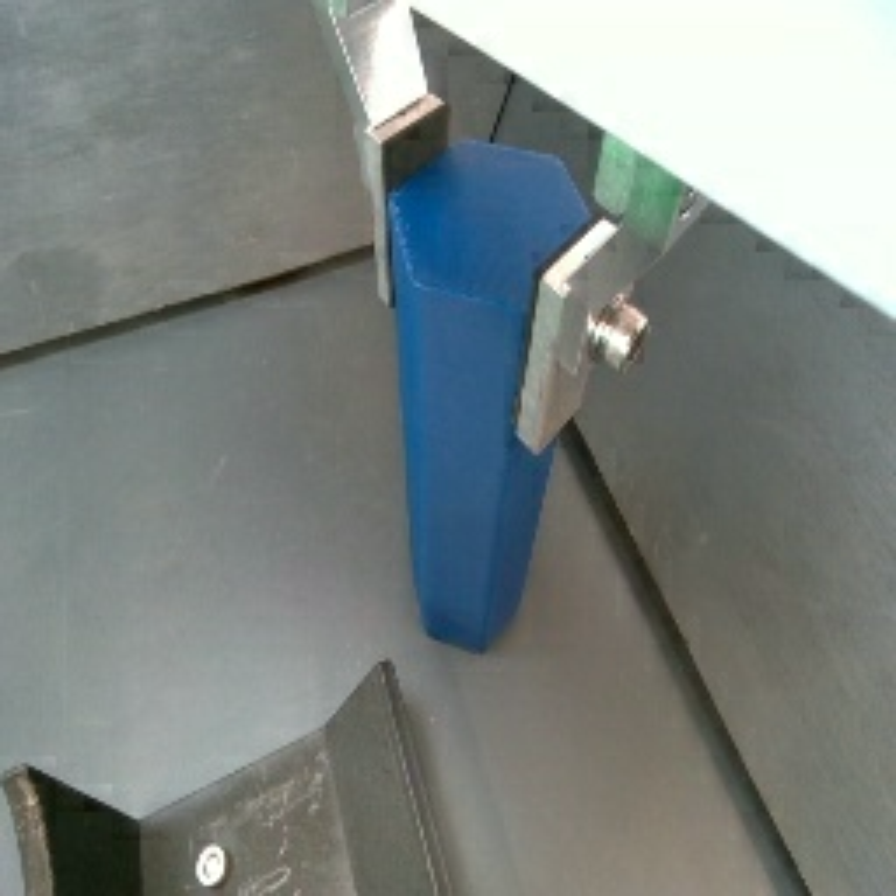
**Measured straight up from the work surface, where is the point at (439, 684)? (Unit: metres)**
0.000 metres

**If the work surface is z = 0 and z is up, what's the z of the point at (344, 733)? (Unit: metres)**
0.017 metres

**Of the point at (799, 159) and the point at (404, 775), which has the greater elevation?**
The point at (799, 159)

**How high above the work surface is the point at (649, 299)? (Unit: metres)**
0.050 metres

